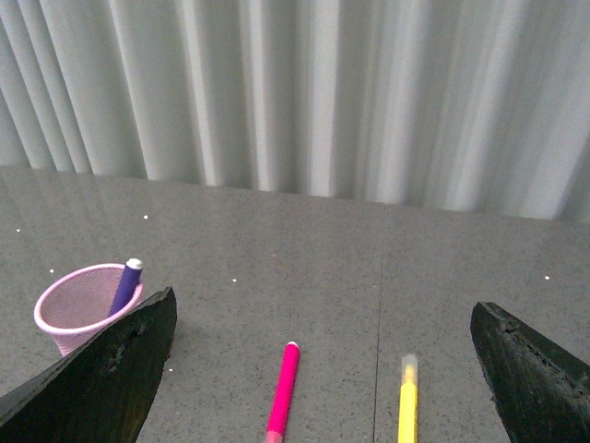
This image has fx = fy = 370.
- Range to the point at (339, 320)?
A. 0.128 m
B. 0.423 m
C. 0.233 m
D. 0.070 m
- B
- camera to the point at (243, 275) distance pls
A. 0.495 m
B. 0.705 m
- A
- Which sits in front relative to the camera, the point at (512, 222) or the point at (135, 394)?
A. the point at (135, 394)
B. the point at (512, 222)
- A
- Is the point at (524, 19) nearer to the point the photo was taken from than the point at (278, 91)?
A. Yes
B. No
- A
- Checking: how far is the point at (512, 222) from the point at (524, 19)?
A. 0.482 m
B. 0.308 m
- B
- i need the depth for the point at (64, 200)
A. 0.692 m
B. 1.195 m
- A
- The point at (339, 320) is how far from the point at (135, 394)?
A. 0.362 m
B. 0.737 m
- A
- How far does the point at (64, 200) sit from the point at (243, 275)?
A. 0.434 m
B. 0.103 m
C. 0.212 m
D. 0.050 m
- A
